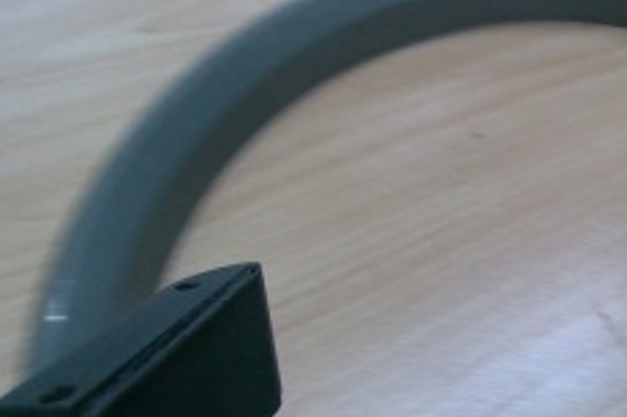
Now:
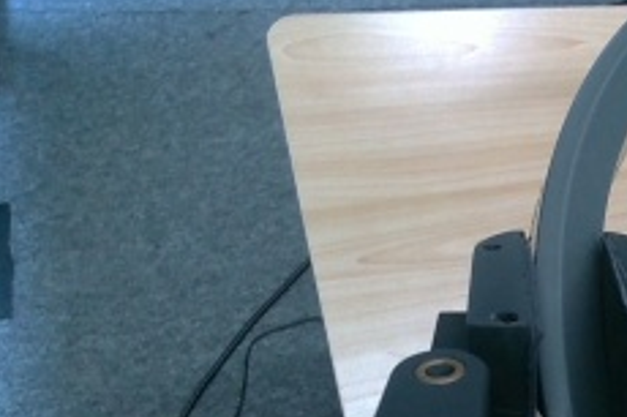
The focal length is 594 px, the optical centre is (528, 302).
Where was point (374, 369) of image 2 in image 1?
out of view
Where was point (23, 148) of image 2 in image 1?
out of view
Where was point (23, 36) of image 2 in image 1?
out of view
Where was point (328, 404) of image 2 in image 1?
out of view
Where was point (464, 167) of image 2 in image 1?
out of view
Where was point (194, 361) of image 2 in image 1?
out of view
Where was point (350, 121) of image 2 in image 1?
out of view
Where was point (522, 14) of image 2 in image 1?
out of view
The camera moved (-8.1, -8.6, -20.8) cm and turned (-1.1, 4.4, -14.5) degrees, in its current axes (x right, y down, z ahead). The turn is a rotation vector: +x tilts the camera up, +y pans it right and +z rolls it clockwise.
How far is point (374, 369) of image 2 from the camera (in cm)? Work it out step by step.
Match in image 1: out of view, so can't triangulate
Depth by eye: about 34.1 cm
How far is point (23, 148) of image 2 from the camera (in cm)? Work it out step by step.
Match in image 1: out of view, so can't triangulate
Depth by eye: about 96.6 cm
